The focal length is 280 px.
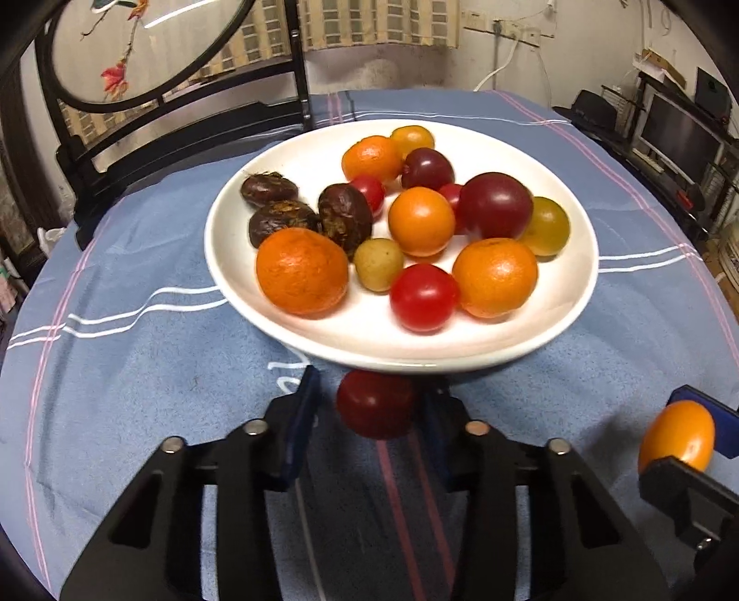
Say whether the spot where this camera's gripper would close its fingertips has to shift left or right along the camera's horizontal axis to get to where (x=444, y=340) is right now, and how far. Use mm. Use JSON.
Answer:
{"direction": "right", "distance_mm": 37}

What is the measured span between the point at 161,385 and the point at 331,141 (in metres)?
0.240

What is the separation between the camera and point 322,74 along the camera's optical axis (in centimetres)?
71.6

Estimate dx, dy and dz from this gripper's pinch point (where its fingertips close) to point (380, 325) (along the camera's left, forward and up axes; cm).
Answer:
(-0.8, 0.6, 2.5)

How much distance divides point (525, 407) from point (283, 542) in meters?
0.123

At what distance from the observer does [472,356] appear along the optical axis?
0.093 m

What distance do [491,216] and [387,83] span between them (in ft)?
3.188

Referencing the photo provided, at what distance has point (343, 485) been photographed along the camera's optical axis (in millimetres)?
98

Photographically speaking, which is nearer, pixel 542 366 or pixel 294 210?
pixel 542 366

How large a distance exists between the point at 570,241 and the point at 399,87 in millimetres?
968

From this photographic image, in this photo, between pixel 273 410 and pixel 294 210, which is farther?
pixel 294 210

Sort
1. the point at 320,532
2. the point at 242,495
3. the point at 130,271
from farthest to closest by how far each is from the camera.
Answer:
1. the point at 130,271
2. the point at 320,532
3. the point at 242,495

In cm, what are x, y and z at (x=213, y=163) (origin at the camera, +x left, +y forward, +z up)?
(19.1, 28.8, 17.6)

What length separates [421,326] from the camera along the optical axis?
0.394ft

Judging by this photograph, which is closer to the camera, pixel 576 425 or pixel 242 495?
pixel 242 495

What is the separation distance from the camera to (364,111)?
1.151ft

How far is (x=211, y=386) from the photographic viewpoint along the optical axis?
12.5 cm

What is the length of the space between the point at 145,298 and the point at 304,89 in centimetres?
26.2

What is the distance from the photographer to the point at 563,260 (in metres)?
0.144

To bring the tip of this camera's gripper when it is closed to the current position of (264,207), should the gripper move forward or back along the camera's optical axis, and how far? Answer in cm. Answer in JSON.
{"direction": "forward", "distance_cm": 2.5}

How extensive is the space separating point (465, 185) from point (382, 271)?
0.066 metres

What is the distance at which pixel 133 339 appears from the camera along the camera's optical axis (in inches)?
5.55

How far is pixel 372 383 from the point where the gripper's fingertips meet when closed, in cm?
2.9

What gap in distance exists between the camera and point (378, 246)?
13.5cm

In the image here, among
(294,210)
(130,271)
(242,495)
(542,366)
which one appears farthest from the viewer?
(130,271)

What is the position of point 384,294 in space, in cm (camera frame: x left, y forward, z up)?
(-1.0, 14.8, 0.5)

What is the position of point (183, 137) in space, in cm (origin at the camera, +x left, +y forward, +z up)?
(22.3, 25.0, 20.3)
